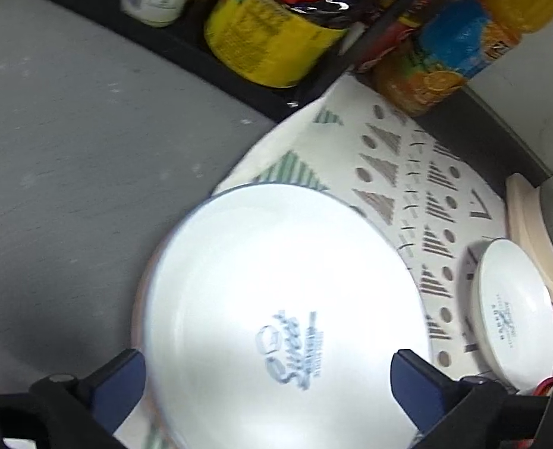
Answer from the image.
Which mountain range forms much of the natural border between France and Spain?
The Pyrenees form much of the natural border between France and Spain.
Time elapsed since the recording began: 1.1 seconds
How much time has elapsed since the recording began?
A total of 1.1 seconds has elapsed since the recording began.
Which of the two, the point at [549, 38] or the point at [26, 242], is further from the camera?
That would be the point at [549, 38].
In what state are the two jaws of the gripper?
Open and apart
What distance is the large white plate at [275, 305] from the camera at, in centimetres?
It's about 28.5 cm away.
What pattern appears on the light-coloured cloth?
The cloth is printed with rows of striped triangles and dots.
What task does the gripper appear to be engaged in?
The gripper appears to be approaching or handling a round white plate.
